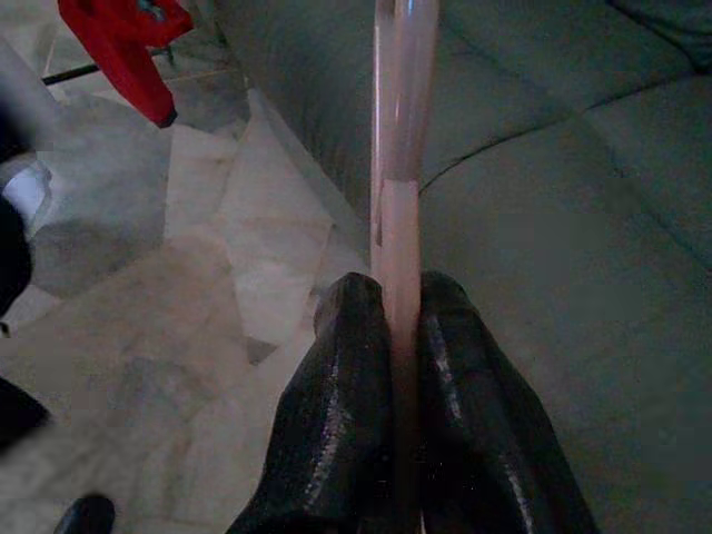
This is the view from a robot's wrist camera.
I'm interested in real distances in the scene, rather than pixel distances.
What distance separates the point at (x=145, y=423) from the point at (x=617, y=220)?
709mm
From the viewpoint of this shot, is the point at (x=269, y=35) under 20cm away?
no
